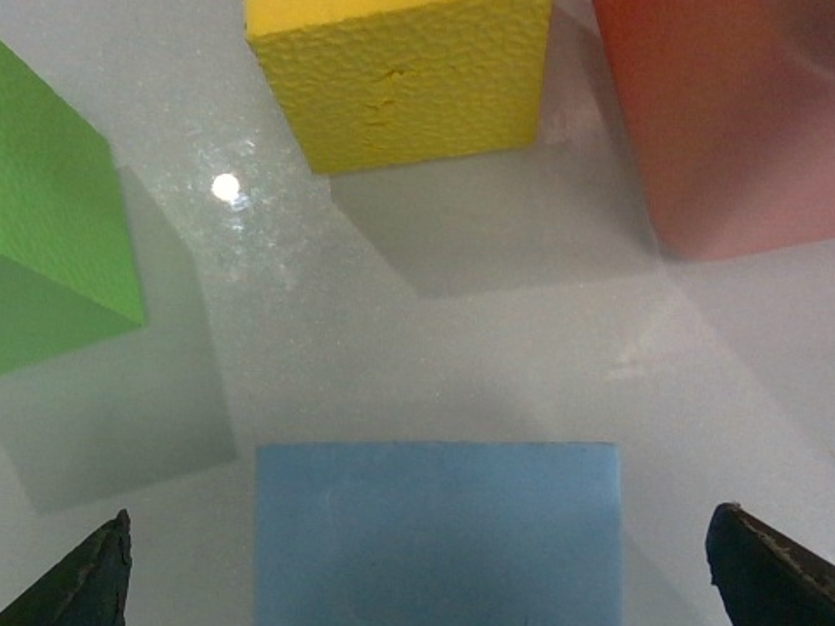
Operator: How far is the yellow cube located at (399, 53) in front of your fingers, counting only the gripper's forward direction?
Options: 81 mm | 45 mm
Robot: 81 mm
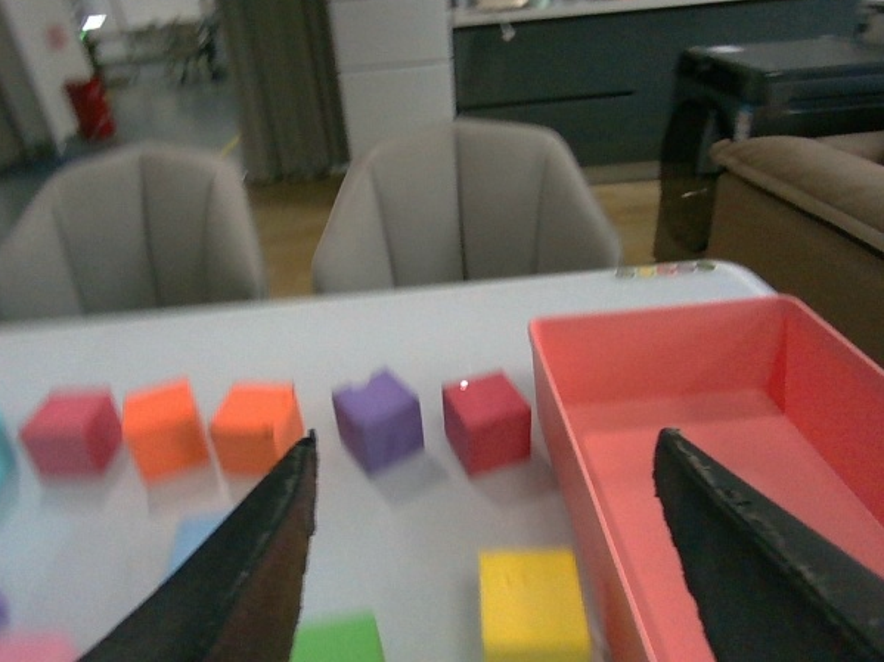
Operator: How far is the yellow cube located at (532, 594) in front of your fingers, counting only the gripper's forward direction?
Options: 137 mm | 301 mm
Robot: 137 mm
